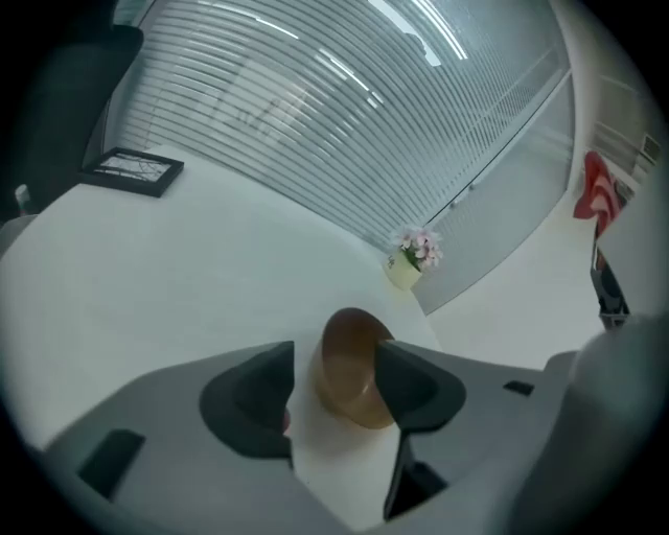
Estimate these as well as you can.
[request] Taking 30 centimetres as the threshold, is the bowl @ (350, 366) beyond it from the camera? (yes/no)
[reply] no
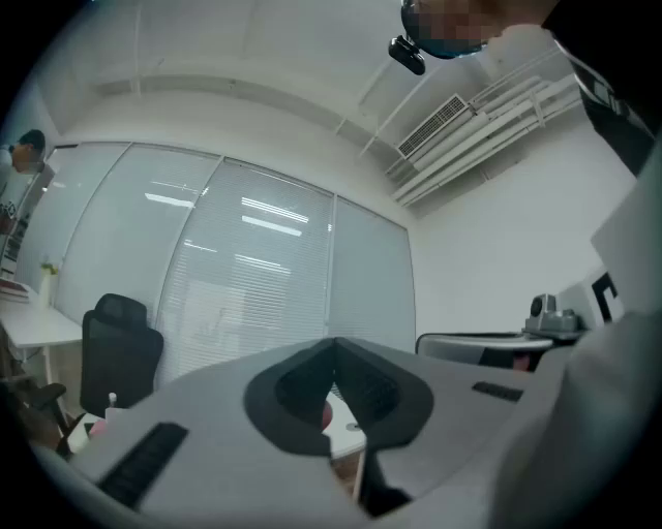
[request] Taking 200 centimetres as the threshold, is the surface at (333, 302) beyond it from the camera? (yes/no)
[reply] no
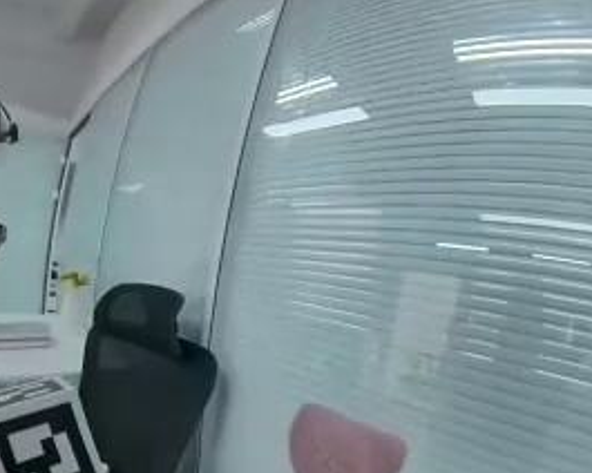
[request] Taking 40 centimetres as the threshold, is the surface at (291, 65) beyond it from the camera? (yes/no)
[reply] yes
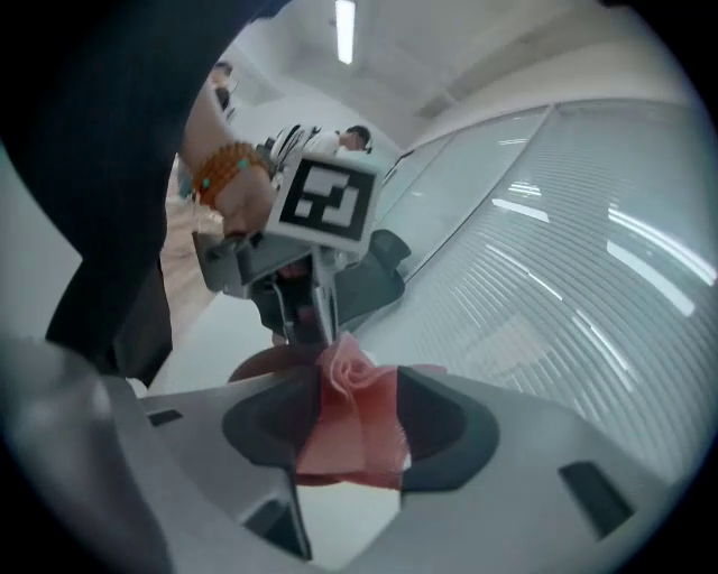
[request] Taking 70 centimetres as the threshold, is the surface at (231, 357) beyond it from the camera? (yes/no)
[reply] no
